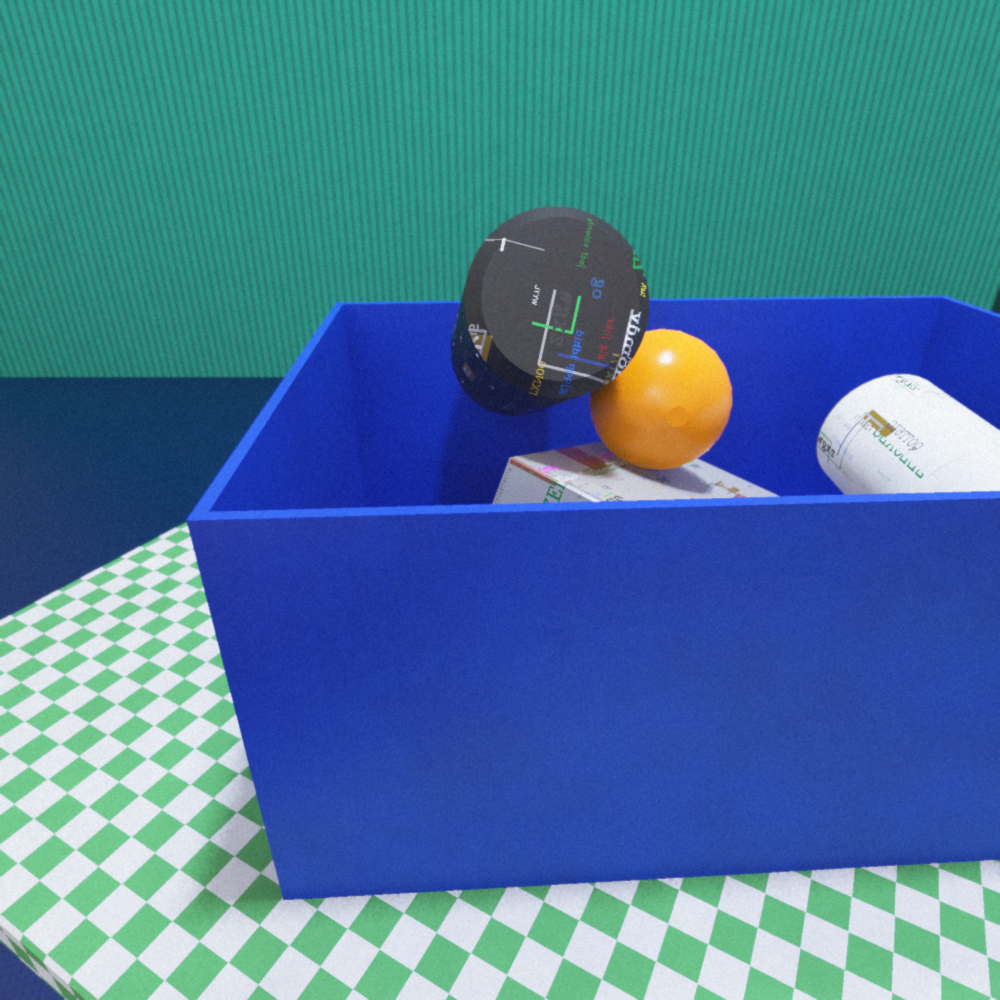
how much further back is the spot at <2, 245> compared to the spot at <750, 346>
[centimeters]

252.1

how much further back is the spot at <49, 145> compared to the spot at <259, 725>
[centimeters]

255.2

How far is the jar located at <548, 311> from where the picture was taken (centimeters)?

25.5

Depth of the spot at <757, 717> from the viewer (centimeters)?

22.8

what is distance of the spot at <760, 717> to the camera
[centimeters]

22.8

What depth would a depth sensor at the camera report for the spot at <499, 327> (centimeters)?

25.3

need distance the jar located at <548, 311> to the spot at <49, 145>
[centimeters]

341.9

